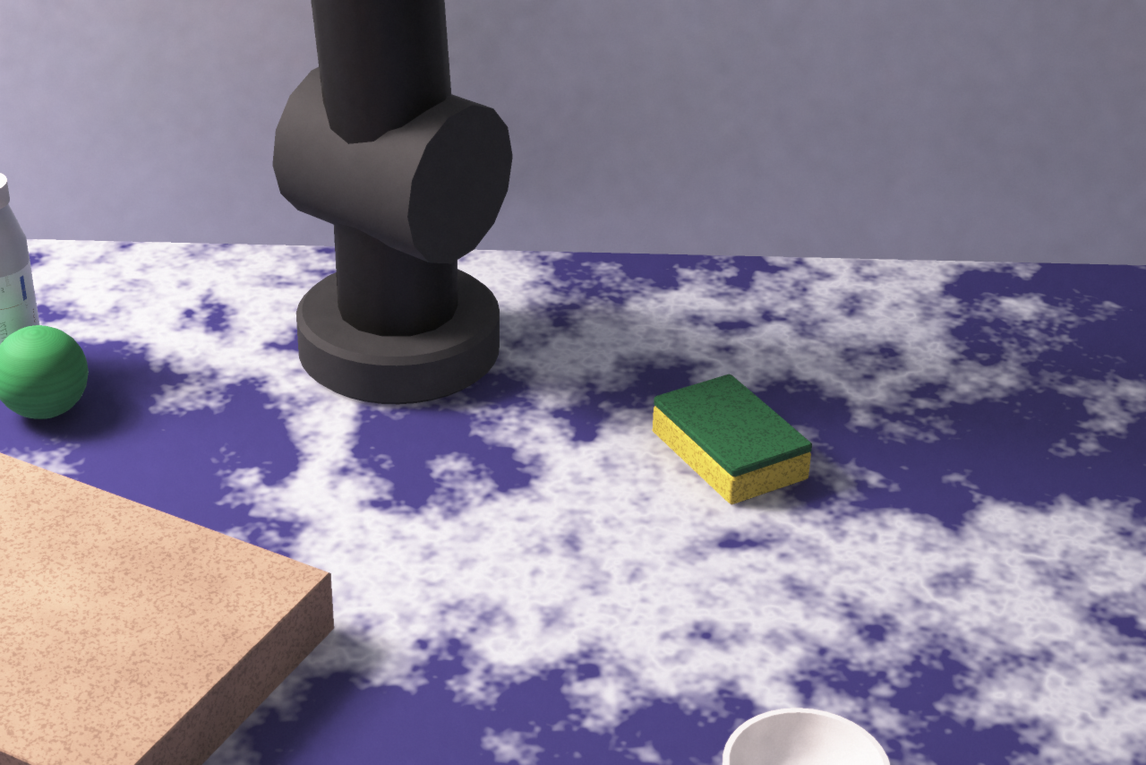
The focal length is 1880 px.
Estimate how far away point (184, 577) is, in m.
0.965
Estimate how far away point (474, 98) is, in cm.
127.8
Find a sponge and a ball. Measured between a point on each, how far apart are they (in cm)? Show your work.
Sponge: at (731, 438), depth ≈ 110.3 cm
Ball: at (41, 372), depth ≈ 111.5 cm
Difference in the image plane ≈ 41.0 cm
Depth difference = 111.5 - 110.3 = 1.2 cm
Straight-line distance = √(difference in the image plane² + depth difference²) = √(41.0² + 1.2²) = 41.0 cm
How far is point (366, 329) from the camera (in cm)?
117.5
